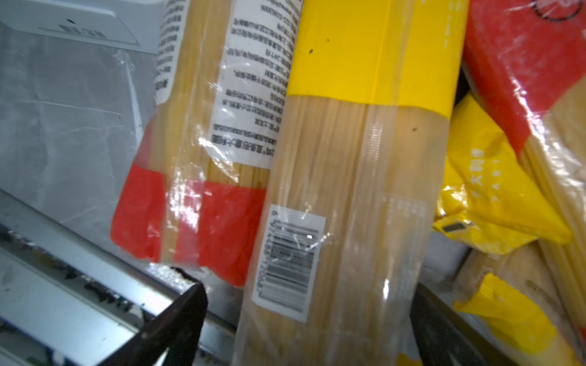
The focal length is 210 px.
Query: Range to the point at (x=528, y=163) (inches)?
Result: around 4 in
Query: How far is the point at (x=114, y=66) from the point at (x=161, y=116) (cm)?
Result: around 10 cm
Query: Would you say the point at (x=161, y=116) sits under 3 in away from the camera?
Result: no
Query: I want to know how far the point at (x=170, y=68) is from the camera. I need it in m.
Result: around 0.09 m
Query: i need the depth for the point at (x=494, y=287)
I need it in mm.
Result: around 109 mm
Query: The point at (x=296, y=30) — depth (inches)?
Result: around 4 in
